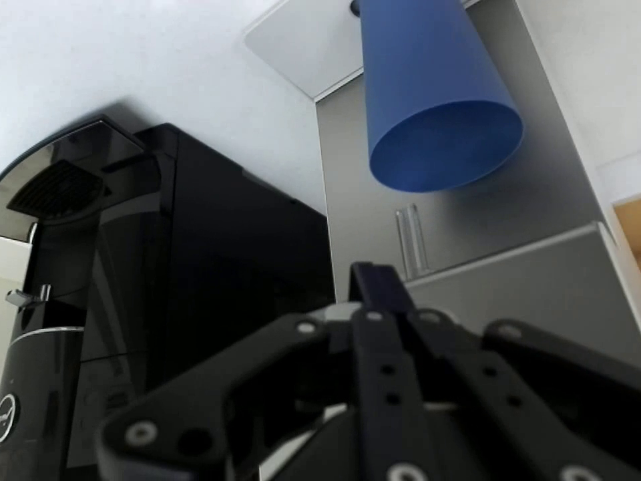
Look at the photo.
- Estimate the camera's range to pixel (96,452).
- approx. 7.6 cm
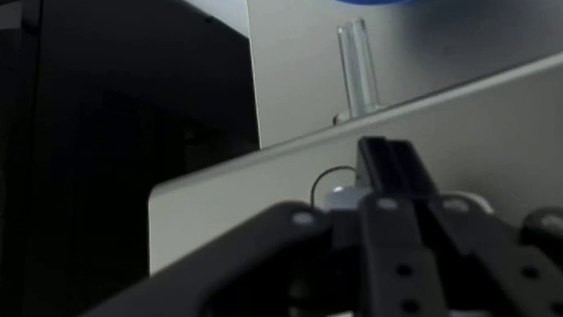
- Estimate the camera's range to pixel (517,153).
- approx. 17.9 cm
